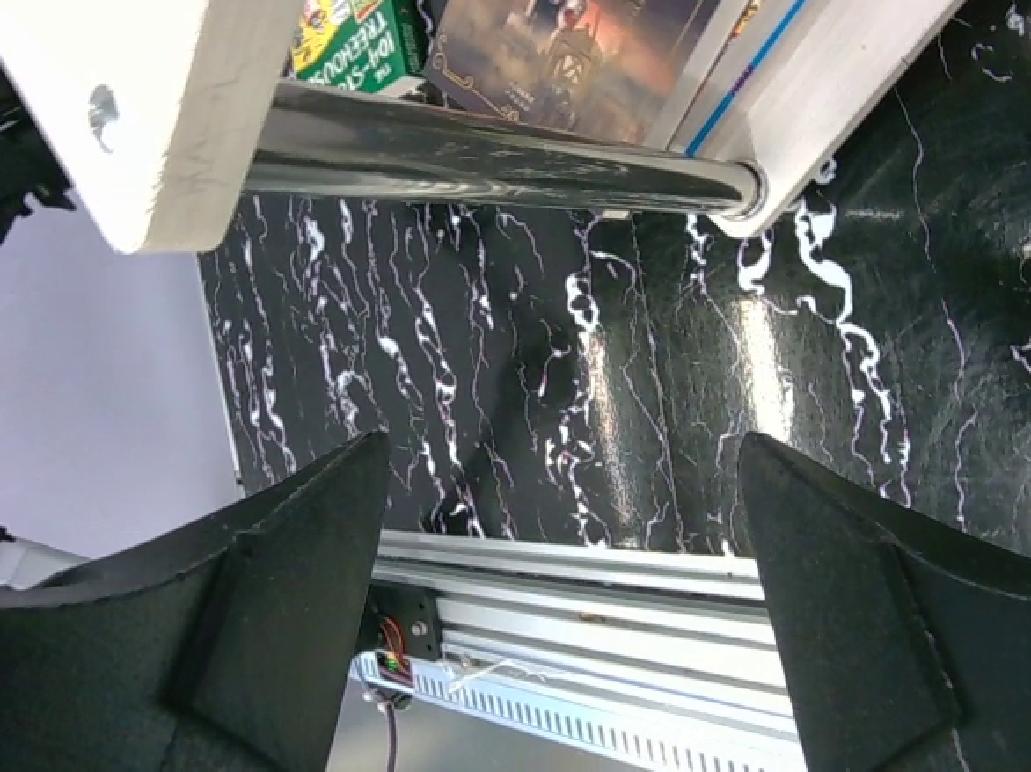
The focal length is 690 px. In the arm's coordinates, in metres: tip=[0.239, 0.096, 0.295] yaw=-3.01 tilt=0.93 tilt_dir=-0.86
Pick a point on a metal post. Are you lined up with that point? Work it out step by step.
Metal post: at (329, 139)
Spot straight below the gripper: (881, 333)
Offset right in the picture ~ -0.048 m
Offset up in the picture ~ 0.067 m
Picture right, in the arm's axes = (cos(yaw), sin(yaw)) = (cos(-3.01), sin(-3.01)) = (-0.991, -0.131)
Picture up, in the arm's axes = (-sin(yaw), cos(yaw)) = (0.131, -0.991)
Move = offset right * picture right + offset up * picture up = -0.048 * (-0.991, -0.131) + 0.067 * (0.131, -0.991) = (0.056, -0.060) m
New position = tip + move = (0.239, 0.096) + (0.056, -0.060) = (0.295, 0.036) m
Length of the move = sqrt(0.056**2 + (-0.060)**2) = 0.082 m
Lined up (within 0.02 m)? 0.082 >= 0.02, so no
